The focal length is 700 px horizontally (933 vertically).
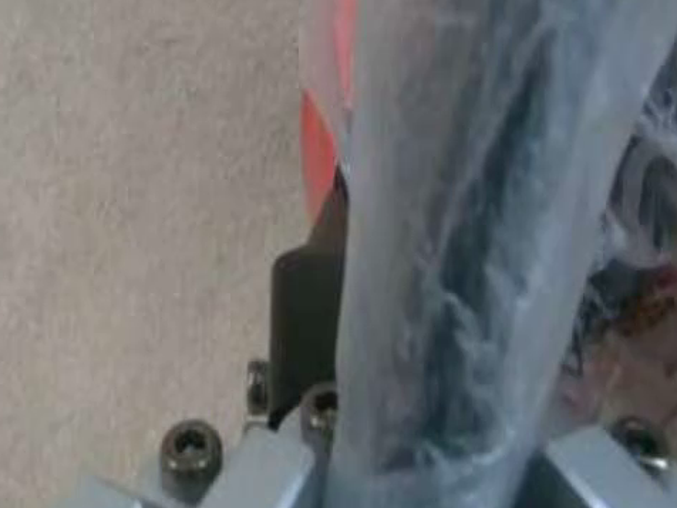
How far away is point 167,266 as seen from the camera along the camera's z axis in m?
0.42

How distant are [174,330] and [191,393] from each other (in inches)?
1.20

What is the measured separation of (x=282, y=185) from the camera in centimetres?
43.9

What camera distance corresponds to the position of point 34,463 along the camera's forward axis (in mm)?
397

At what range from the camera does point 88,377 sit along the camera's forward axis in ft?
1.33

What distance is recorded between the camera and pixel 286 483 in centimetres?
8.4

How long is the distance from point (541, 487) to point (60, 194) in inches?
14.68

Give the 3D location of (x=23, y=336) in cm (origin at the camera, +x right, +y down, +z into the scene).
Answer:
(-18.8, 3.7, 39.8)

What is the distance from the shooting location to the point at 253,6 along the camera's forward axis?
17.25 inches

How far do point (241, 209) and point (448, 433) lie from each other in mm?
361

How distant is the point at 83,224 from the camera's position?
1.336 feet

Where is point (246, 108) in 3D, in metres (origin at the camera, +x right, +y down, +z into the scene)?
(-0.059, -0.069, 0.435)

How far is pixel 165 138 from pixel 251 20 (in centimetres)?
8.0

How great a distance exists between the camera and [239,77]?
1.424ft

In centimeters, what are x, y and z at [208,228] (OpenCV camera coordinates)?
(-8.2, -1.2, 42.4)

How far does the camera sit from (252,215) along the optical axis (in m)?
0.43
